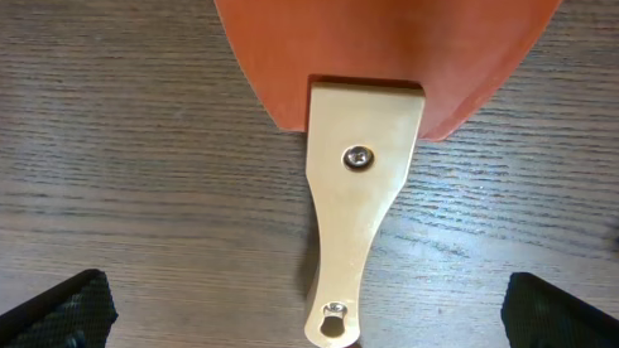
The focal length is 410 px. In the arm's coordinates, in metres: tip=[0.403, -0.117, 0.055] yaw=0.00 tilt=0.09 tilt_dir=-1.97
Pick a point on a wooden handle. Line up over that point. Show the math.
Wooden handle: at (364, 116)
Spot straight below the gripper: (308, 175)
Offset right in the picture: about 0.017 m
Offset up in the picture: about 0.023 m
Picture right, in the arm's axes = (cos(yaw), sin(yaw)) = (cos(0.00), sin(0.00)) = (1.000, 0.000)
Picture up, in the arm's axes = (-sin(yaw), cos(yaw)) = (0.000, 1.000)
Move = offset right * picture right + offset up * picture up = 0.017 * (1.000, 0.000) + 0.023 * (0.000, 1.000) = (0.017, 0.023) m
Goal = tip + move = (0.403, -0.117) + (0.017, 0.023) = (0.420, -0.094) m
Distance to move = sqrt(0.017^2 + 0.023^2) = 0.029 m
Already lined up (within 0.02 m)? 0.029 >= 0.02, so no
